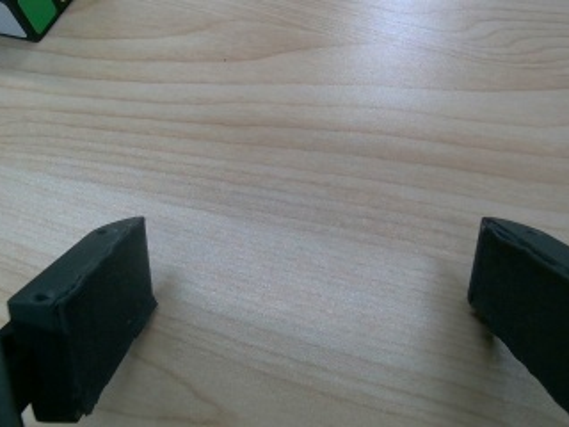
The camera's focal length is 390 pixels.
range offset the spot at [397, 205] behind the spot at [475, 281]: 2 cm.
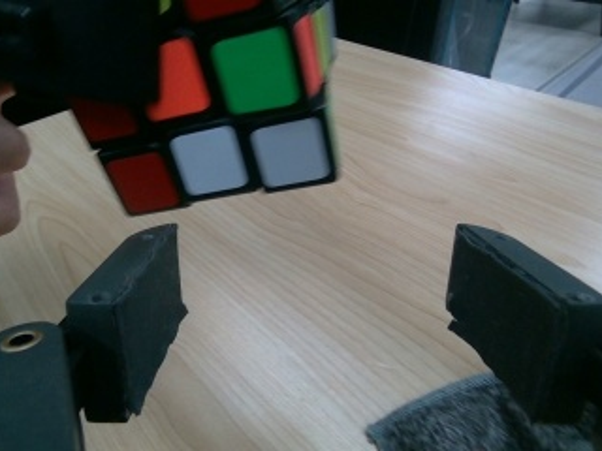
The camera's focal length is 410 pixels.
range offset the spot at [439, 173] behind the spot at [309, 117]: 25 cm.
